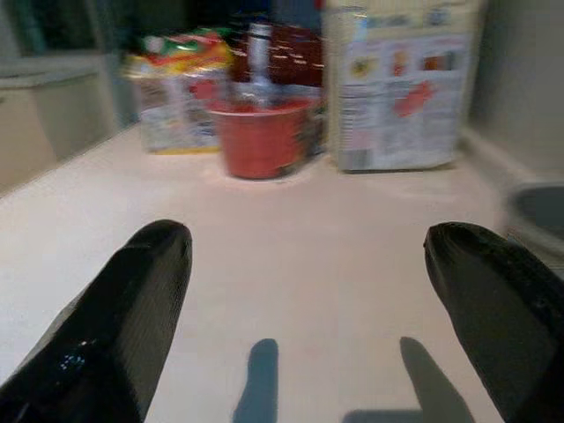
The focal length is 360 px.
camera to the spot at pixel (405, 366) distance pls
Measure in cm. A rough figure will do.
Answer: 18 centimetres.
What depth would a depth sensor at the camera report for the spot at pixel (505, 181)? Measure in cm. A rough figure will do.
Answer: 34 centimetres.
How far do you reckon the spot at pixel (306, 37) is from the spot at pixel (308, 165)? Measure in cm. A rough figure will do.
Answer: 16 centimetres.
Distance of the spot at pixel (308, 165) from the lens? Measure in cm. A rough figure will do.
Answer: 45 centimetres.
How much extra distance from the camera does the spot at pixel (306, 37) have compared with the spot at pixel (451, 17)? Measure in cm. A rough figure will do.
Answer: 11 centimetres.
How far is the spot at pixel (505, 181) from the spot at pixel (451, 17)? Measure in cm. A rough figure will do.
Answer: 16 centimetres.
